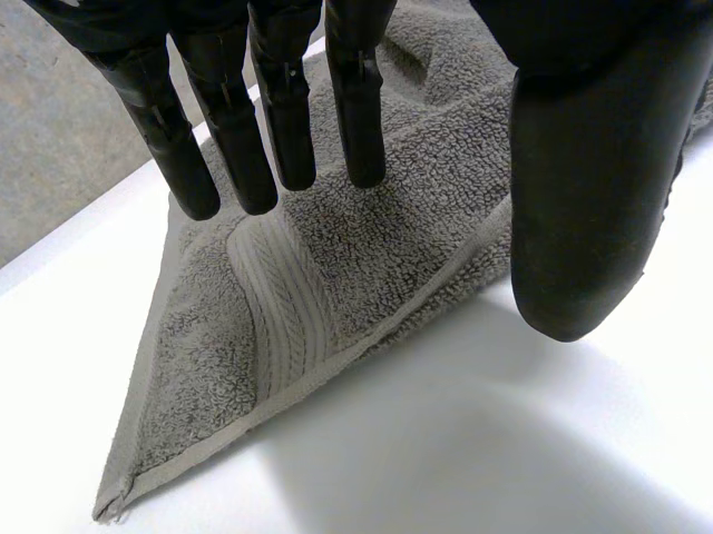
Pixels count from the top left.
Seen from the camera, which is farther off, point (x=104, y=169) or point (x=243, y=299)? Point (x=104, y=169).
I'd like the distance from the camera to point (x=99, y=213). 52.1 centimeters.
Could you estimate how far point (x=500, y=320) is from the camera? 12.9 centimeters.
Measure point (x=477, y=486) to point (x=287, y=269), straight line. 10.5 centimeters.
